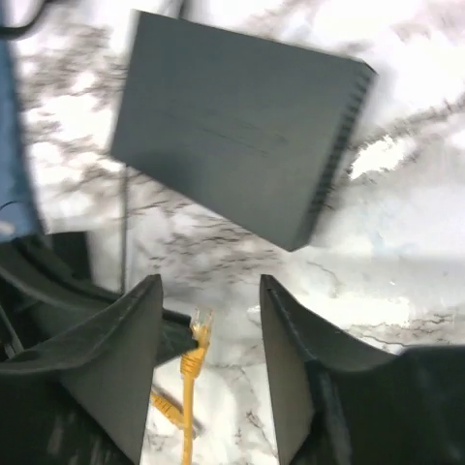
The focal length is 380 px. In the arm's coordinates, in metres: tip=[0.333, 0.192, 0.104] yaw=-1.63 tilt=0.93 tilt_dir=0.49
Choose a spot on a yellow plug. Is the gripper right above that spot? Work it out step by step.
Yellow plug: pixel (191, 362)
Going straight down, the gripper lands at: (304, 251)
Error right in the image ≈ -0.043 m
Error up in the image ≈ -0.059 m
Image right, in the arm's axes = (cos(yaw), sin(yaw)) = (cos(-1.63), sin(-1.63)) = (-0.059, -0.998)
Image up, in the arm's axes = (-sin(yaw), cos(yaw)) = (0.998, -0.059)
Move = error right × image right + error up × image up = -0.043 × (-0.059, -0.998) + (-0.059) × (0.998, -0.059) = (-0.056, 0.046) m
Goal = tip + move = (0.333, 0.192) + (-0.056, 0.046) = (0.277, 0.238) m
Distance to move = √((-0.056)² + 0.046²) = 0.072 m
Lined up (within 0.02 m)? 0.072 ≥ 0.02, so no
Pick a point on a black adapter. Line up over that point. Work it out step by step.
Black adapter: pixel (236, 120)
Going straight down, the gripper lands at: (304, 251)
Error right in the image ≈ -0.031 m
Error up in the image ≈ 0.074 m
Image right, in the arm's axes = (cos(yaw), sin(yaw)) = (cos(-1.63), sin(-1.63)) = (-0.059, -0.998)
Image up, in the arm's axes = (-sin(yaw), cos(yaw)) = (0.998, -0.059)
Move = error right × image right + error up × image up = -0.031 × (-0.059, -0.998) + 0.074 × (0.998, -0.059) = (0.076, 0.027) m
Goal = tip + move = (0.333, 0.192) + (0.076, 0.027) = (0.409, 0.219) m
Distance to move = √(0.076² + 0.027²) = 0.081 m
Lined up to begin with (within 0.02 m)? 0.081 ≥ 0.02, so no
